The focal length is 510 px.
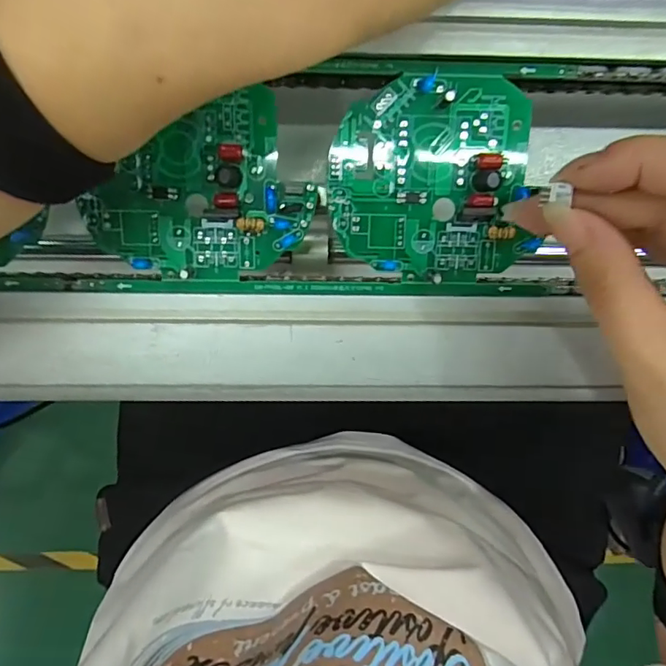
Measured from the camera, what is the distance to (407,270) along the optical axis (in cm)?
22.8

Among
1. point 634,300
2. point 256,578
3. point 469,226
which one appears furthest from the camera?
point 256,578

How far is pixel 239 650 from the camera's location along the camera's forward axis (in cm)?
22.5

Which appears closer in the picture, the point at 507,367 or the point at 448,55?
the point at 448,55

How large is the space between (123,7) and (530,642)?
32.3cm

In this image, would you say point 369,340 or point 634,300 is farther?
point 369,340

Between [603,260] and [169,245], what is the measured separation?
0.548ft

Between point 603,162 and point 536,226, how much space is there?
2.9 centimetres

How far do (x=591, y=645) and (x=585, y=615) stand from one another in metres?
0.02

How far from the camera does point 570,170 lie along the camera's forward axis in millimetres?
157

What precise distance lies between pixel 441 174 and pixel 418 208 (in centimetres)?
1.7

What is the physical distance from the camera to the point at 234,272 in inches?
8.85

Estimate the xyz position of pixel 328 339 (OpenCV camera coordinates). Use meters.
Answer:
(-0.002, 0.003, 0.222)

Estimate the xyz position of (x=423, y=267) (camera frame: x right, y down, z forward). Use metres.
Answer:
(0.040, -0.029, 0.228)

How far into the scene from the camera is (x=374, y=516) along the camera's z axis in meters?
0.29

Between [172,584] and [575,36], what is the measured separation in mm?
278

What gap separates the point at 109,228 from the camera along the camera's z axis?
0.712 ft

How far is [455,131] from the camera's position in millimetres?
213

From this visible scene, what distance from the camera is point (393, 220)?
0.22 meters

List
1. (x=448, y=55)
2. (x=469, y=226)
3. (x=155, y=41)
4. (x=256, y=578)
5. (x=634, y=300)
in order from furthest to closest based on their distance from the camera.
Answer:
(x=256, y=578) → (x=469, y=226) → (x=448, y=55) → (x=634, y=300) → (x=155, y=41)

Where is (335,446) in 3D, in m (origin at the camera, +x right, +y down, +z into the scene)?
(0.002, 0.084, 0.378)

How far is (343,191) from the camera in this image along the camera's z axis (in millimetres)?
217

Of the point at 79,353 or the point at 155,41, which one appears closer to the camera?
the point at 155,41
